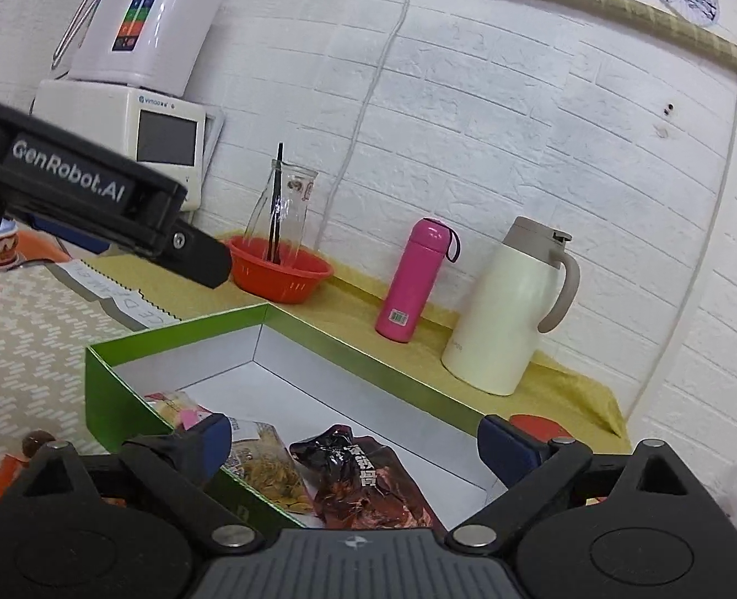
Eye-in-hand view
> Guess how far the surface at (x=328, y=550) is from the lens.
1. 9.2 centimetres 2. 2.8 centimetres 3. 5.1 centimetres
3
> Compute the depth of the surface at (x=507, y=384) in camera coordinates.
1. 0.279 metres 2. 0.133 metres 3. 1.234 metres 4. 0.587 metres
4
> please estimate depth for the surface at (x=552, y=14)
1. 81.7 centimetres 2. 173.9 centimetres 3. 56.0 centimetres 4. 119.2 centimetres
3
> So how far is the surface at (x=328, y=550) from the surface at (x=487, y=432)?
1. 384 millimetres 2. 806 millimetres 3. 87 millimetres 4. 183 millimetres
3
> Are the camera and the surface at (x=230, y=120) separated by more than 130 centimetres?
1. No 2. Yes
1
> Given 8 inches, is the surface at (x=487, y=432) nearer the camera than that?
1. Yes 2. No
1
